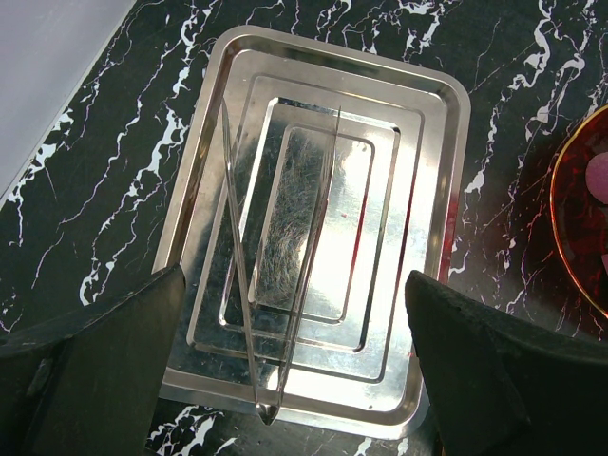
the spot at pixel (326, 212) distance from lens:
34.9 cm
larger camera distance the spot at pixel (490, 370) or the spot at pixel (572, 25):
The spot at pixel (572, 25)
the spot at pixel (34, 156) ↔ the spot at pixel (490, 370) distance:
39.1 cm
